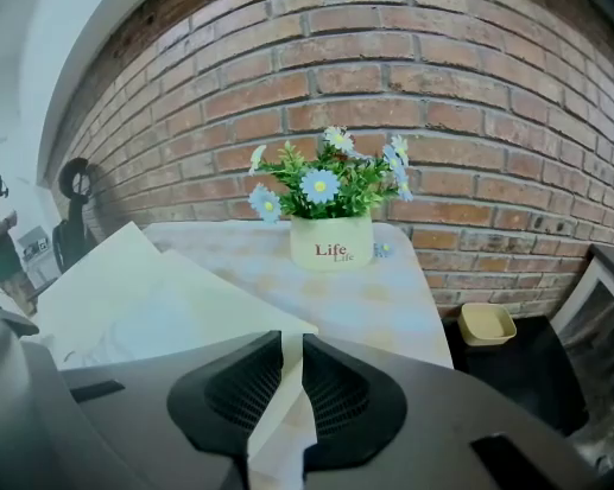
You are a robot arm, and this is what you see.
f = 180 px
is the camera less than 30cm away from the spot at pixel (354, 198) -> yes
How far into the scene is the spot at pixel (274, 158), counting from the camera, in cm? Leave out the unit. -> 33.4
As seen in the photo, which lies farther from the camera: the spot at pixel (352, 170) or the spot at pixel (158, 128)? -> spot at pixel (158, 128)
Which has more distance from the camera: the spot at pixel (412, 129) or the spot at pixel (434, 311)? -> spot at pixel (412, 129)
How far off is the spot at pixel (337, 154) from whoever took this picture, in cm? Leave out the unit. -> 20.8
